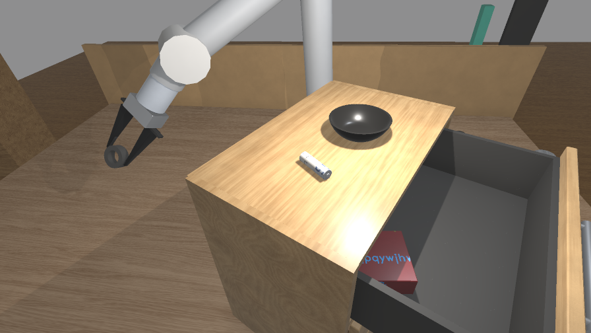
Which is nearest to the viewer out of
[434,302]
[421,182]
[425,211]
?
[434,302]

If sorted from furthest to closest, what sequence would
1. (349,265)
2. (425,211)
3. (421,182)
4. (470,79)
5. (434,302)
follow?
(470,79)
(421,182)
(425,211)
(434,302)
(349,265)

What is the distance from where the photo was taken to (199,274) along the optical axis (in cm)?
67.8

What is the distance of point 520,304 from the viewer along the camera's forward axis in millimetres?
323

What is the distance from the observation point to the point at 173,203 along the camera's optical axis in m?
0.868

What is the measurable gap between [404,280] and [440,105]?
0.315 metres

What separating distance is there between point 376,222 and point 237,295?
1.054 ft

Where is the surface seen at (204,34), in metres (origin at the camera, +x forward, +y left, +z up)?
(0.577, 0.179, 0.260)

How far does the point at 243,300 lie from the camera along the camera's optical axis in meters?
0.504

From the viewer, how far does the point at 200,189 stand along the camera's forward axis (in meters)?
0.363

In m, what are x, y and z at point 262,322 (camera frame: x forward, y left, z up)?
(0.503, 0.056, -0.268)

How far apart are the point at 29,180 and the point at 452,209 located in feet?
4.117

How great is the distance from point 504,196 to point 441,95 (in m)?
0.806

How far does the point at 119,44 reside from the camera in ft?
4.119

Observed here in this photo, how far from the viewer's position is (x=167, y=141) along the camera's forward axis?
114.5 centimetres

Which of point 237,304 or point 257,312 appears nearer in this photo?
point 257,312

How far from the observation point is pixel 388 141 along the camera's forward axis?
427 millimetres

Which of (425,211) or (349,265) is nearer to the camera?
(349,265)

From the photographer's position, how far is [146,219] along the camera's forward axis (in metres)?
0.820

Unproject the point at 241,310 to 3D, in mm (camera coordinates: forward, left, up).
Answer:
(545, 102, -268)

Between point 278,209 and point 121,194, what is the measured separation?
0.782 metres

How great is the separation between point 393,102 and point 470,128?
0.794 metres

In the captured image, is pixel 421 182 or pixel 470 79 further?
pixel 470 79
